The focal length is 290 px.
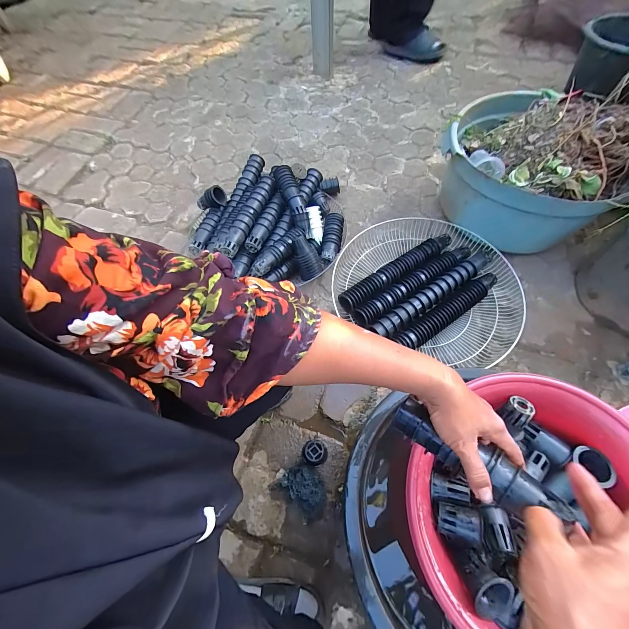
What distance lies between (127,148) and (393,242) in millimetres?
1085

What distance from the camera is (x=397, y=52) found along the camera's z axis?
1310 millimetres

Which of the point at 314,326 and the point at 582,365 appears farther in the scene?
the point at 582,365

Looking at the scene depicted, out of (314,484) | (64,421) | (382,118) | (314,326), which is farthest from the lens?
(382,118)

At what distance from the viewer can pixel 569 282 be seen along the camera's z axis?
758mm

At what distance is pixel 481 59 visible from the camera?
1.307 metres

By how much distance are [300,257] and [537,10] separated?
1.818m

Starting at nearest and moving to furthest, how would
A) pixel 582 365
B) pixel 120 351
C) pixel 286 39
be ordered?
pixel 120 351, pixel 582 365, pixel 286 39

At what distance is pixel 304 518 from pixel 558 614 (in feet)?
1.530

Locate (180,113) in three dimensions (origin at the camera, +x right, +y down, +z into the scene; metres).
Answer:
(-0.550, -0.823, 1.181)

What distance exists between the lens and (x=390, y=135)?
41.32 inches

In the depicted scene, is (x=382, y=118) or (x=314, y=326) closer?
(x=314, y=326)

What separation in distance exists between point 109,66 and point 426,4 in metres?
1.432

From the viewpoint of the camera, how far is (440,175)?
0.926 m

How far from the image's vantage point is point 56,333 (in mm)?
165

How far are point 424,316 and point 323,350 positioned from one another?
1.639ft

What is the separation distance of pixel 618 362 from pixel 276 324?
833 millimetres

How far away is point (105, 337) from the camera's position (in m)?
0.178

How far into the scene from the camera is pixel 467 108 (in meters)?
0.733

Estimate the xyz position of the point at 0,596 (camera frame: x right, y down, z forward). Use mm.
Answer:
(-135, 121, 124)

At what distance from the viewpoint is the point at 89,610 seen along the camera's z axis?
15.3 centimetres

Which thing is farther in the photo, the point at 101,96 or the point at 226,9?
the point at 226,9

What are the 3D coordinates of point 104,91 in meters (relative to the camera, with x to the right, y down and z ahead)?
(-0.957, -1.014, 1.316)
